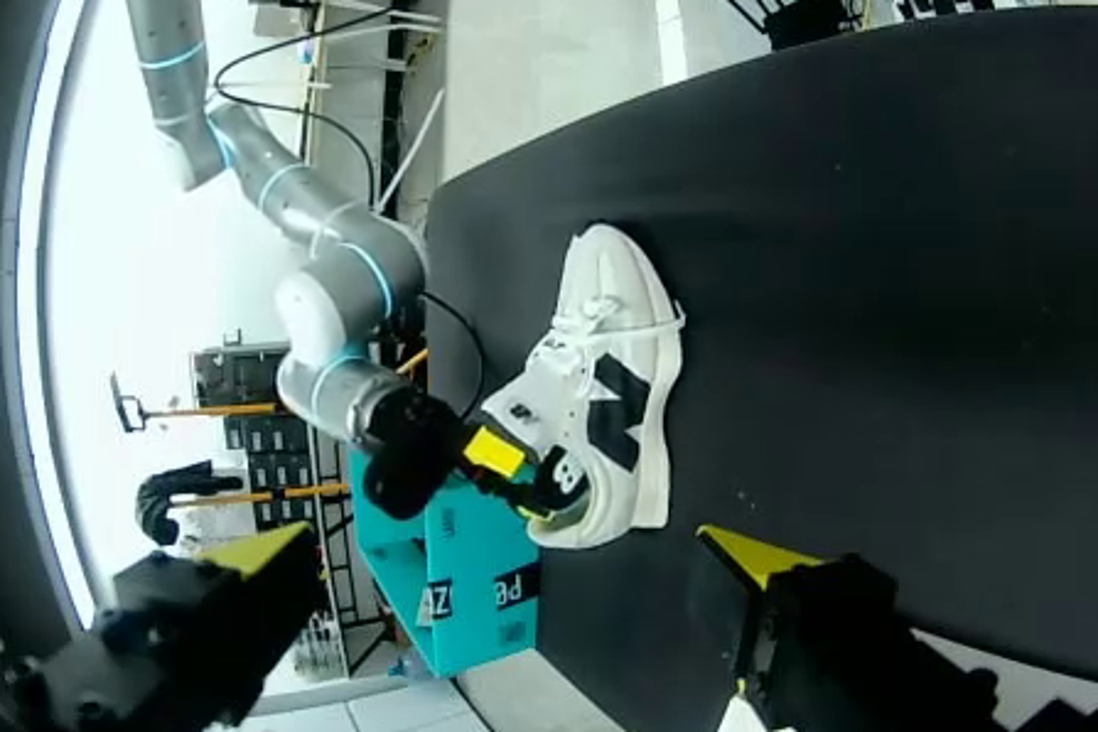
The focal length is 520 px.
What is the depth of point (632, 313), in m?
0.42
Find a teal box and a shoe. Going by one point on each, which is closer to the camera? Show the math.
Teal box: pixel (455, 568), depth: about 58.7 cm
Shoe: pixel (580, 408), depth: about 42.5 cm
Comparison: 42.5 < 58.7
Closer: shoe
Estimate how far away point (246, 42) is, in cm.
270.6
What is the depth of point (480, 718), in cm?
274.0
